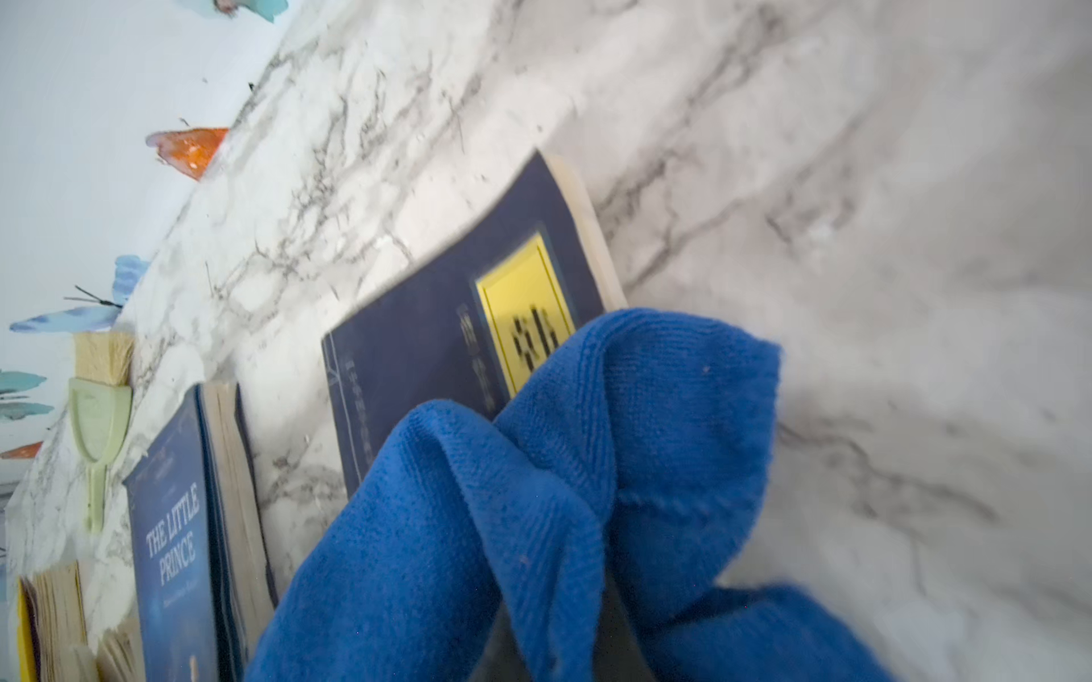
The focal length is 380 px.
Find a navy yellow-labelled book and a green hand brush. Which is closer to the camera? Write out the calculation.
Navy yellow-labelled book: at (453, 337), depth ≈ 12.7 cm
Green hand brush: at (100, 396), depth ≈ 31.1 cm
Depths: 12.7 < 31.1
Closer to the camera: navy yellow-labelled book
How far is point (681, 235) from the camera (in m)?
0.10
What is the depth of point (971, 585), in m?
0.07
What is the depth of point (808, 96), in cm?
9.2
